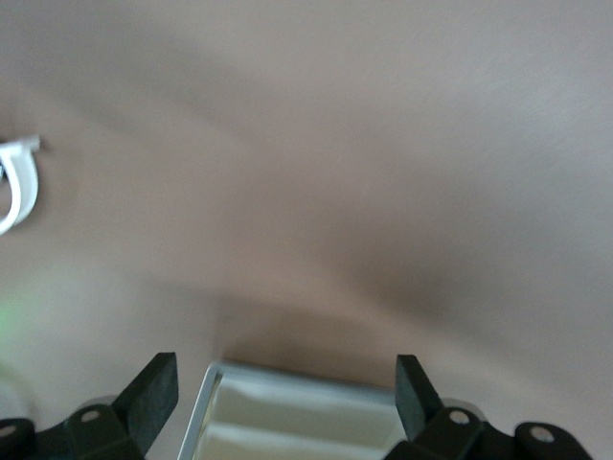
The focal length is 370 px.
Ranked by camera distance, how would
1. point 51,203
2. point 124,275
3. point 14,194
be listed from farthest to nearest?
point 124,275 → point 51,203 → point 14,194

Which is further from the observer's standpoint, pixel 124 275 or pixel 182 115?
pixel 124 275

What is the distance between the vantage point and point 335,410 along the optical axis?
1.628 ft

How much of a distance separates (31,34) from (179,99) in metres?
0.125

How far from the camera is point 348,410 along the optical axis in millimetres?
495

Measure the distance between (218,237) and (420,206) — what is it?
0.206 m

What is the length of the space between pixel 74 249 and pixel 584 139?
20.40 inches

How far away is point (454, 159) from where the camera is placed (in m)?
0.327

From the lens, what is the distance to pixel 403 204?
13.96 inches

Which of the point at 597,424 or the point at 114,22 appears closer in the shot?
the point at 114,22

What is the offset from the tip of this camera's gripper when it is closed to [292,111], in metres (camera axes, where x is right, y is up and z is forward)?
(-0.004, 0.167, 0.153)

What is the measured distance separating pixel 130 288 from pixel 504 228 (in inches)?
16.42

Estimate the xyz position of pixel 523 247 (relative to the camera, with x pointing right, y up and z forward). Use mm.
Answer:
(214, -14, 369)

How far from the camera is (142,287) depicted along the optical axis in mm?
437

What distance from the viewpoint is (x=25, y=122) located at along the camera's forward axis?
341 millimetres

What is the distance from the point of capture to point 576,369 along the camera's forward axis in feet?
1.486

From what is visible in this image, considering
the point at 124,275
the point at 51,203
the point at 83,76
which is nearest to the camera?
the point at 83,76

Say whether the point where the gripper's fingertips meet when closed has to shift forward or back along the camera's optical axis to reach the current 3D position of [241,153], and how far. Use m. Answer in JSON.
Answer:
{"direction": "forward", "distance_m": 0.176}

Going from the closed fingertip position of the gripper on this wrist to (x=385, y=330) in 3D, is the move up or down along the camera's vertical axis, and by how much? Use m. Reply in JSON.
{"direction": "down", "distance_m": 0.052}

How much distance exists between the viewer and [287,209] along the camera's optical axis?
367mm

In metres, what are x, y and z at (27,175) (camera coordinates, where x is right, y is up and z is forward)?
(-0.273, 0.056, 0.356)

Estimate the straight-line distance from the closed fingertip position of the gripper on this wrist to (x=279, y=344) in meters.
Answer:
0.318

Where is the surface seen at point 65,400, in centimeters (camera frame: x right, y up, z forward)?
(-38.4, -26.1, 57.9)

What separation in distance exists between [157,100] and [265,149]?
0.334 ft

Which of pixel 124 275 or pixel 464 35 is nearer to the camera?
pixel 464 35

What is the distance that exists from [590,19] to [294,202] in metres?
0.267

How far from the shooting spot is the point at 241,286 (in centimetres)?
42.4
